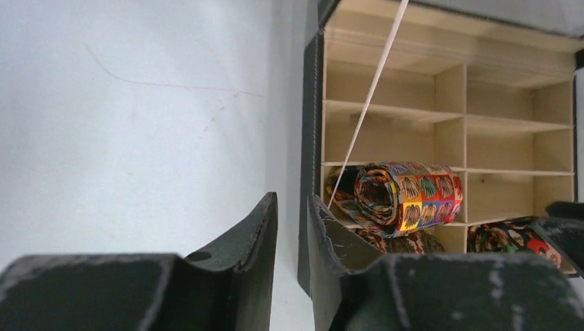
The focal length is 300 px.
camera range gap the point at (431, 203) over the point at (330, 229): 14.3 centimetres
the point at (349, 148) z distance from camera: 32.1 centimetres
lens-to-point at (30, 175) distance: 25.0 centimetres
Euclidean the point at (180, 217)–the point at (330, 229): 21.7 centimetres
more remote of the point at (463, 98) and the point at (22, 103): the point at (463, 98)
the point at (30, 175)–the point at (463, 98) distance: 42.3 centimetres
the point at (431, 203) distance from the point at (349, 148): 10.5 centimetres
